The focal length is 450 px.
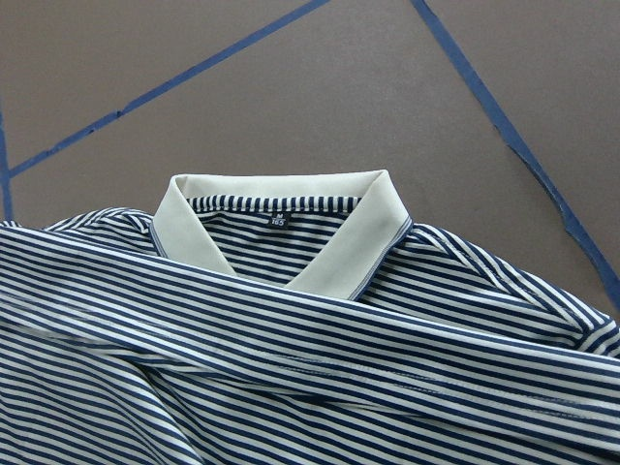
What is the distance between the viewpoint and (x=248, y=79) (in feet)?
1.219

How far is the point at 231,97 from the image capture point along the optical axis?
0.371 meters

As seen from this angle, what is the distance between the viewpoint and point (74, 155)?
0.398 meters

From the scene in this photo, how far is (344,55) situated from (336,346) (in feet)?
0.792

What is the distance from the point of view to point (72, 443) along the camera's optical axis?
232 millimetres

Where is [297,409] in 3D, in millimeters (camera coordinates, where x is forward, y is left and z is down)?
(206, 6, 82)

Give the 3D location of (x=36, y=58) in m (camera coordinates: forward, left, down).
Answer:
(0.456, 0.281, -0.176)

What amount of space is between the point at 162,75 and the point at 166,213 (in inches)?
7.41

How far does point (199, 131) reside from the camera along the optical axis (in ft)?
1.209

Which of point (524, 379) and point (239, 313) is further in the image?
point (239, 313)

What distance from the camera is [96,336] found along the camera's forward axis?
0.231 m

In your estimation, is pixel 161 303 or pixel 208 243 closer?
pixel 161 303

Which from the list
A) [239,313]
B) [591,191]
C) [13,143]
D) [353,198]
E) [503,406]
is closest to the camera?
[503,406]

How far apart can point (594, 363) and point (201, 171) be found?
0.933 ft

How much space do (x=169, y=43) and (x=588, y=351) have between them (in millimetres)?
400

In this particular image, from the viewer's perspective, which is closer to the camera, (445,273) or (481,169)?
(445,273)

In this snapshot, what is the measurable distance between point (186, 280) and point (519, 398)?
165 mm

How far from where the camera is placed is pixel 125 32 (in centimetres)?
43.2

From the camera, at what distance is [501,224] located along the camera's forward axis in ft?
0.919

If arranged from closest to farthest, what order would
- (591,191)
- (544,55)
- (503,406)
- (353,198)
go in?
1. (503,406)
2. (353,198)
3. (591,191)
4. (544,55)

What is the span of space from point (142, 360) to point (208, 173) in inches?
6.70

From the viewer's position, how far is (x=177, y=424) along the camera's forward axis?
21.7 centimetres

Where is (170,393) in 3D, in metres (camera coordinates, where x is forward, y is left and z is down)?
(0.221, 0.069, 0.080)
